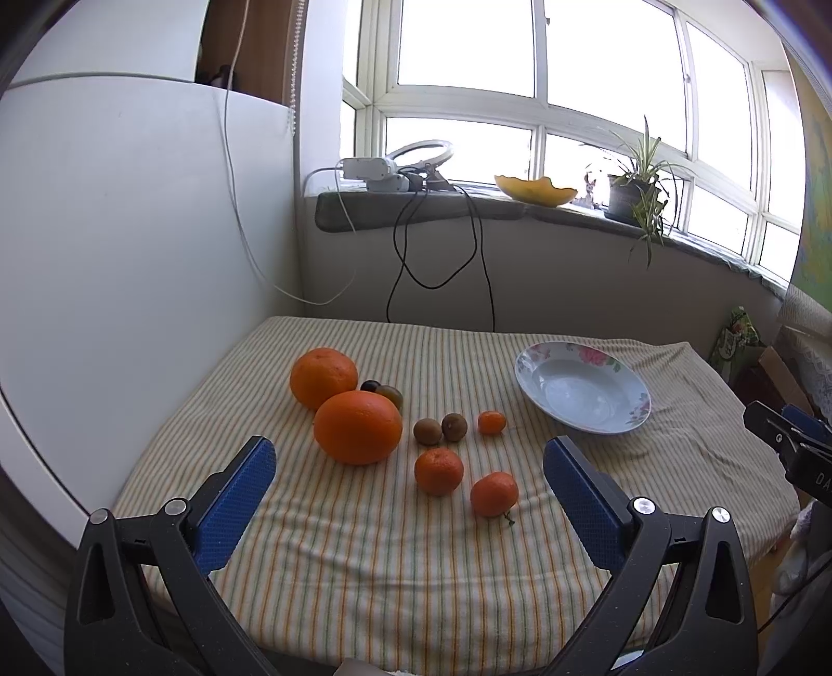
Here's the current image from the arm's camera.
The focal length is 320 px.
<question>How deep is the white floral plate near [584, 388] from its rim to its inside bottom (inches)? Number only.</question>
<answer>1.0</answer>
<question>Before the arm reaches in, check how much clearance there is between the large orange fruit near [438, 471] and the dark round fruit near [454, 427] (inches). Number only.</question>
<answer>1.6</answer>
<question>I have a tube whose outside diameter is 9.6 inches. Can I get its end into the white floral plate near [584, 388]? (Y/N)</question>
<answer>N.</answer>
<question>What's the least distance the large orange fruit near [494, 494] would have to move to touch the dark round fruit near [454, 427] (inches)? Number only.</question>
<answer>2.7</answer>
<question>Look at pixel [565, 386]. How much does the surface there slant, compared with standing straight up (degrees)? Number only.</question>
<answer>83</answer>
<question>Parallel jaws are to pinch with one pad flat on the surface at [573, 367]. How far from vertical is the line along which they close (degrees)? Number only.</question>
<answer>27</answer>
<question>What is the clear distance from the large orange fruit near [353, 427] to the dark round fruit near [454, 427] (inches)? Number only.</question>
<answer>1.8</answer>
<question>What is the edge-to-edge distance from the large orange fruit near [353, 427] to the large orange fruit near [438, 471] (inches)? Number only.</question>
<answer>0.9</answer>
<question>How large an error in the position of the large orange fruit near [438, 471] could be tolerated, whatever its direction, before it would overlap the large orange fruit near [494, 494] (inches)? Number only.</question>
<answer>0.5</answer>
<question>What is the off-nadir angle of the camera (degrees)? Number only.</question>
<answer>61</answer>
